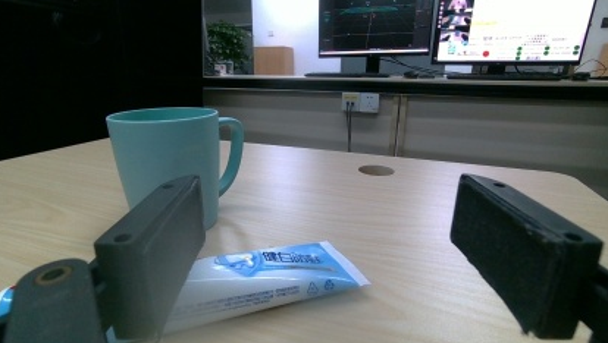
Is the surface at <288, 142> in front of the surface at <194, 167>, as seen from the camera? Yes or no? Answer: No.
Is the surface at <407, 10> further away from the camera than the surface at <332, 201>? Yes or no? Answer: Yes.
What's the depth of the surface at <34, 35> in this frame? Roughly is fine. Answer: 1140 mm.
